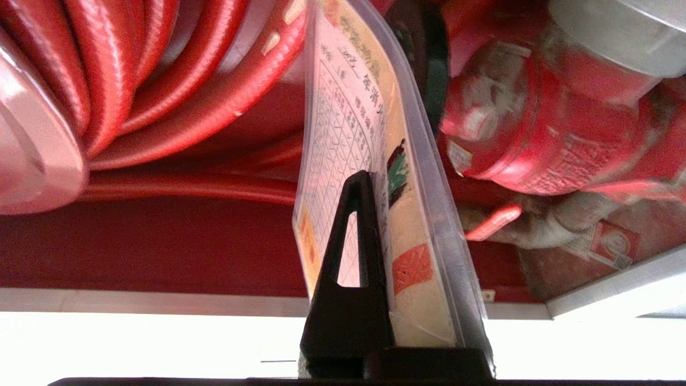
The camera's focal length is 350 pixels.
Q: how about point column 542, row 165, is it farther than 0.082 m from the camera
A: Yep.
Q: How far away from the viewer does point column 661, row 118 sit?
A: From where the picture was taken, point column 661, row 118 is about 0.217 m away.
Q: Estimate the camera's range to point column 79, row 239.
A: Point column 79, row 239 has a depth from the camera of 0.305 m.
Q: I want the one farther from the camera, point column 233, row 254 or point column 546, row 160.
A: Of point column 233, row 254 and point column 546, row 160, the more remote from the camera is point column 233, row 254.
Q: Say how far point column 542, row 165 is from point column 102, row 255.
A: The vector from point column 542, row 165 to point column 102, row 255 has a length of 0.355 m.
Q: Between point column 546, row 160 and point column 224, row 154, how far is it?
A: As the crow flies, point column 224, row 154 to point column 546, row 160 is 0.271 m.
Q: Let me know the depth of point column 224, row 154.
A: The camera is separated from point column 224, row 154 by 0.335 m.
